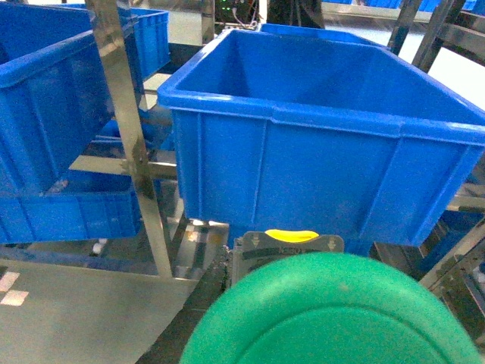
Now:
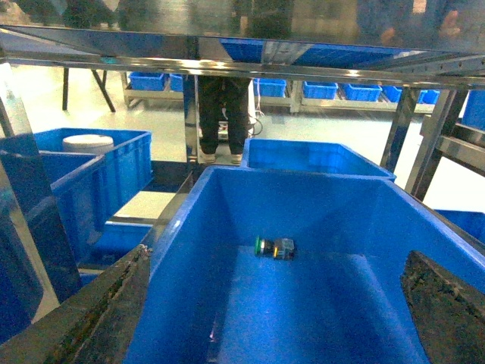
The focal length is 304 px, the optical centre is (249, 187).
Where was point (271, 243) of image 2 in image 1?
hidden
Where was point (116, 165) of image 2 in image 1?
[141, 35]
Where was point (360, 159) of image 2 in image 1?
[364, 42]
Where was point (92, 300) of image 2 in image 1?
on the gripper
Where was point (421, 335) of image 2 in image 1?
on the gripper
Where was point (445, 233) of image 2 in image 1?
[415, 70]
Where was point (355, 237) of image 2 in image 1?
[348, 101]
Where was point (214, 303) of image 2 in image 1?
hidden
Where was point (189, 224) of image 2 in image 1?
[216, 56]
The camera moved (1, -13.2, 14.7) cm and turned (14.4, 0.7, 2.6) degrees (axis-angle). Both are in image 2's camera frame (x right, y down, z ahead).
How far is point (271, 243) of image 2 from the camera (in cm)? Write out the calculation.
Same point in image 1: hidden, so can't triangulate
Depth by eye ≈ 61.8 cm
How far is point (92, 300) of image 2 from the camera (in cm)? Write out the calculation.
Same point in image 1: it moves with the camera, so can't triangulate
Depth by eye ≈ 7.1 cm
